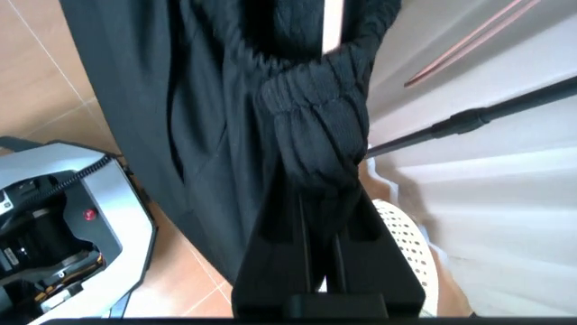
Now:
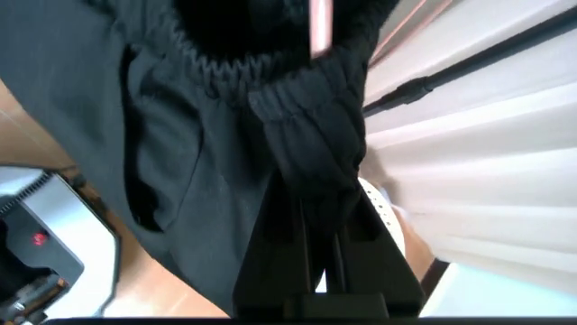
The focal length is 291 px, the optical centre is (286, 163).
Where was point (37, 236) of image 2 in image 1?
[88, 212]
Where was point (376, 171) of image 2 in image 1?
[417, 207]
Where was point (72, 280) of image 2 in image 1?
[110, 259]
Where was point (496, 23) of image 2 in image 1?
[570, 64]
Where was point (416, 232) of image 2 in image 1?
[454, 279]
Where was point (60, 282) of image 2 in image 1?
[99, 259]
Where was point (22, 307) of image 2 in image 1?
[62, 274]
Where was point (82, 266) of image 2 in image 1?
[120, 248]
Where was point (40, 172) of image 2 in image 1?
[101, 156]
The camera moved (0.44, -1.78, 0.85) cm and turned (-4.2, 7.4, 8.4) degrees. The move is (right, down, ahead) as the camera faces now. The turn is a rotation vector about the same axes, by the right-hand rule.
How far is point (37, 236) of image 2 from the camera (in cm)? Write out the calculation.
Same point in image 1: (88, 212)
Lens distortion: small
Corrected for the turn = (88, 212) rotated by (4.2, -7.4, -8.4) degrees = (40, 228)
Shift in y = 228 − 236 = -8 px, too small to triangulate
Depth by eye ≈ 71.5 cm
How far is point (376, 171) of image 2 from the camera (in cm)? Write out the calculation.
Same point in image 1: (417, 207)
Lens distortion: small
Corrected for the turn = (417, 207) rotated by (4.2, -7.4, -8.4) degrees = (377, 168)
Shift in y = 168 − 171 = -3 px, too small to triangulate
Depth by eye ≈ 127.8 cm
